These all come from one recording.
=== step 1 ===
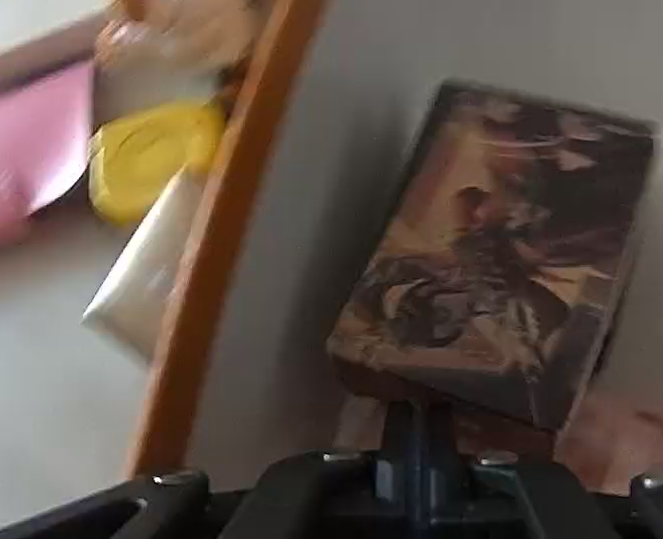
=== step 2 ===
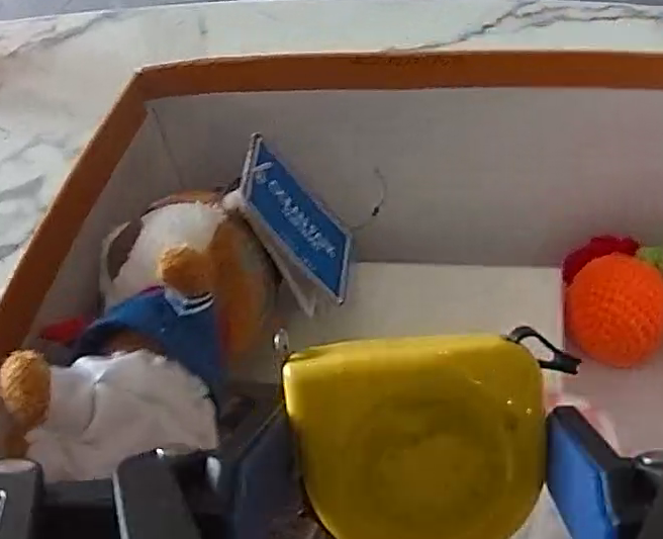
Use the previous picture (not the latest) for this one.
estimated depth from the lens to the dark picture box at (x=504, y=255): 17.7 centimetres
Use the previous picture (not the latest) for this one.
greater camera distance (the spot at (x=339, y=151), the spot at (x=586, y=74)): The spot at (x=586, y=74)
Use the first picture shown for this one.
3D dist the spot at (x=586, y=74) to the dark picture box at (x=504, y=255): 12.1 centimetres
